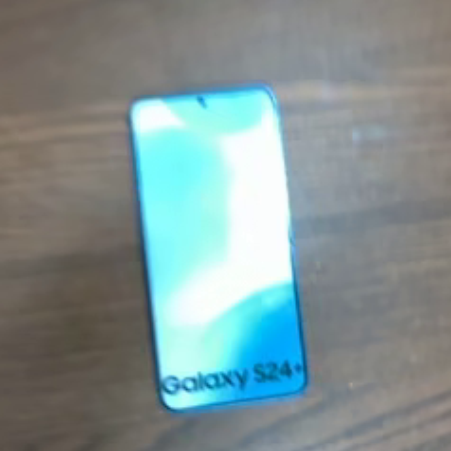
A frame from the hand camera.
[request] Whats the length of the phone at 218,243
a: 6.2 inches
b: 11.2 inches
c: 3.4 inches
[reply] a
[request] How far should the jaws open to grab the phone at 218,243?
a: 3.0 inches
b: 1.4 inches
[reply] a
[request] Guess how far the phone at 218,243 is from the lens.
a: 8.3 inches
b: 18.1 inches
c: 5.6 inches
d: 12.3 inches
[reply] d
